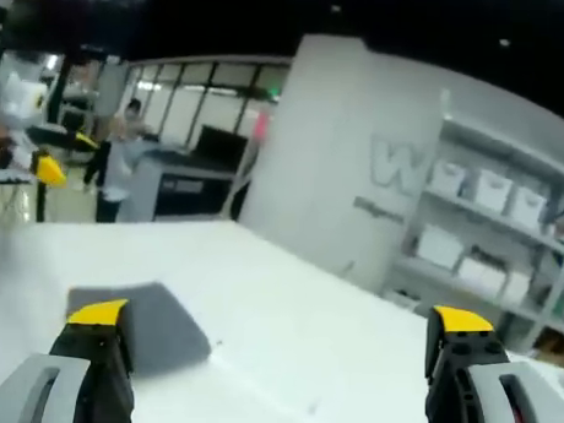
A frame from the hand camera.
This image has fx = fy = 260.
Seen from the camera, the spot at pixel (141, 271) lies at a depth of 21.0in.
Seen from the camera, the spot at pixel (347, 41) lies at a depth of 116.6in.
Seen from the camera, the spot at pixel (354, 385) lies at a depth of 15.8in.
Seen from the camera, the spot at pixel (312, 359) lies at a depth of 18.0in.
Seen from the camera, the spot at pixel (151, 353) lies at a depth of 11.3in.
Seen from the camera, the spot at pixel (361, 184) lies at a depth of 120.6in.
